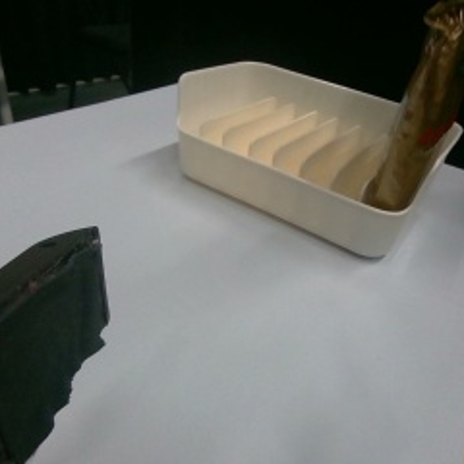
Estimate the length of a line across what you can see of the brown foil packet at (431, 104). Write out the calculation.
Physical size ≈ 3.7 cm
Endpoints: (405, 95), (456, 113)
Apparent size = √((456 − 405)² + (113 − 95)²) = 54 px
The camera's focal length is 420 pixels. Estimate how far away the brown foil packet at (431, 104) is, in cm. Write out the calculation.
Depth = focal length × physical size ÷ apparent size = 420 × 3.7 ÷ 54 = 28.8 cm
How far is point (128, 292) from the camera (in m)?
0.27
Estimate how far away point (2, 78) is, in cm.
149.5
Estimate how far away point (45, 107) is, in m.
2.09
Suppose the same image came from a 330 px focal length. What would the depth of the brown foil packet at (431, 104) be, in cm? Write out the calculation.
Depth = focal length × physical size ÷ apparent size = 330 × 3.7 ÷ 54 = 22.6 cm
